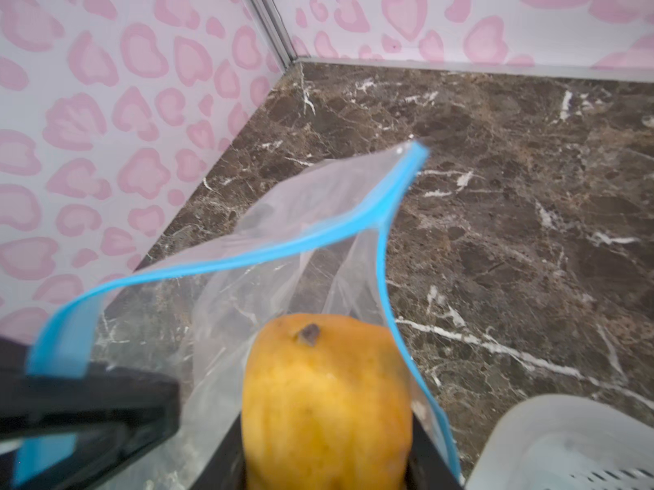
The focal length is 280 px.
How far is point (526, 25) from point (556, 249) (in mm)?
268

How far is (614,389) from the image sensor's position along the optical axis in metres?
0.20

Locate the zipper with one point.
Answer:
(229, 260)

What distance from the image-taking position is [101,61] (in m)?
0.41

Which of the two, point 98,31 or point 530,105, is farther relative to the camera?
point 98,31

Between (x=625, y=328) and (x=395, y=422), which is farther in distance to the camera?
(x=625, y=328)

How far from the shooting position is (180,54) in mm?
483

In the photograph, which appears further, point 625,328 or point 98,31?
point 98,31

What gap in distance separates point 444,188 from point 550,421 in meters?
0.24

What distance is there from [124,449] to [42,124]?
0.52 metres

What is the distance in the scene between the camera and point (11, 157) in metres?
0.38

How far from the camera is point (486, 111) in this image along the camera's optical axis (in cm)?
34.2

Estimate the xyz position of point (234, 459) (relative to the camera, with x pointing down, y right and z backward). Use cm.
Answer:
(4.7, -2.2, -6.4)

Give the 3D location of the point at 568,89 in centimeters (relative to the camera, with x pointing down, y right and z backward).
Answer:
(-16.4, 27.1, -31.3)

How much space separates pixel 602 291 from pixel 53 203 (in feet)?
2.29

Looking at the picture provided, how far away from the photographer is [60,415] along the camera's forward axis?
0.07 m

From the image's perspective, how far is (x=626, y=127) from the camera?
273 millimetres

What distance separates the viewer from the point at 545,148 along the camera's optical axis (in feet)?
0.96
